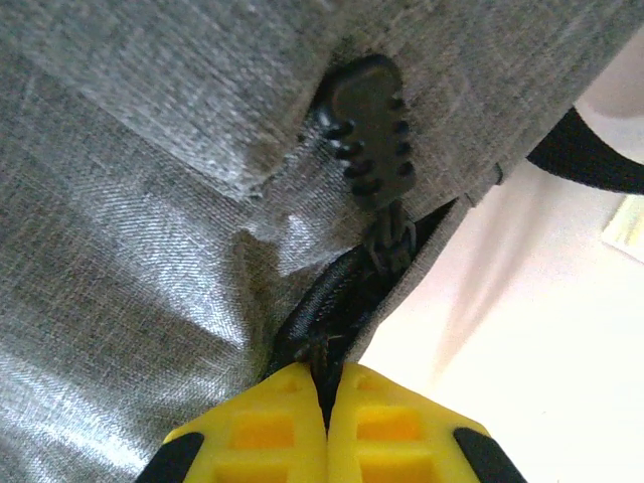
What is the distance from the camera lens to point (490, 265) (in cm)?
12.3

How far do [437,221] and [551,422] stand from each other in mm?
114

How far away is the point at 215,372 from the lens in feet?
0.266

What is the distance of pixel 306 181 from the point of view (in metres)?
0.065

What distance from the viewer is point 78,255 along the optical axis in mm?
71

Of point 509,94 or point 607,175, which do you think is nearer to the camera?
point 509,94

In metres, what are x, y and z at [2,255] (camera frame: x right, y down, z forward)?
(-0.056, 0.002, 0.069)

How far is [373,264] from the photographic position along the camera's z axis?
79 millimetres

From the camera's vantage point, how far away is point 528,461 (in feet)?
0.486

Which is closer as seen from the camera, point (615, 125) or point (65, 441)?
point (65, 441)

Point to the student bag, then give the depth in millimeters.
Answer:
(121, 221), 69 millimeters

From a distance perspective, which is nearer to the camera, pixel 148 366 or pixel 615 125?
pixel 148 366

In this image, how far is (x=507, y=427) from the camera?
142mm

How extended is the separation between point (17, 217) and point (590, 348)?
6.62 inches

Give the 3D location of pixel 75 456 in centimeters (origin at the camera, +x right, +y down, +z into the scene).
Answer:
(-5.7, 5.0, 9.0)

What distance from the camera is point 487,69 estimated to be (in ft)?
0.218
